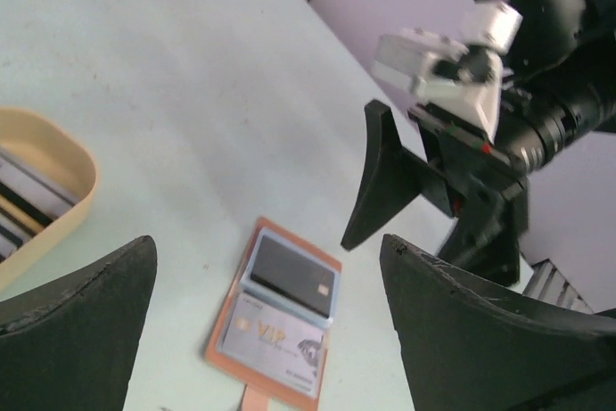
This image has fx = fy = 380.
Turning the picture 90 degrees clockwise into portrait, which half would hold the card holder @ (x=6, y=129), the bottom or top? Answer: top
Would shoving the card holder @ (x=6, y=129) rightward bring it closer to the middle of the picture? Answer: yes
